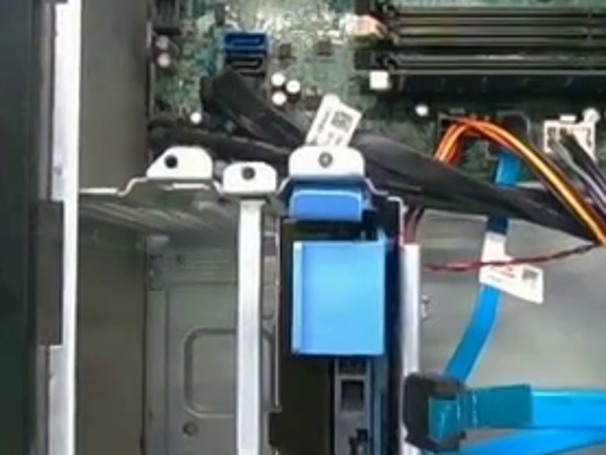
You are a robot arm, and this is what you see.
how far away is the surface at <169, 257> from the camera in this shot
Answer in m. 0.360 m
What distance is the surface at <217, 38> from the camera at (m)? 0.349 m
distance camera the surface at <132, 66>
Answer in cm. 31.7 cm
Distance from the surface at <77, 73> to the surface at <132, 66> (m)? 0.119 m
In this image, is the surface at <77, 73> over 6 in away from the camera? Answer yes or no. yes
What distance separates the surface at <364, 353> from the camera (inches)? 7.8 in
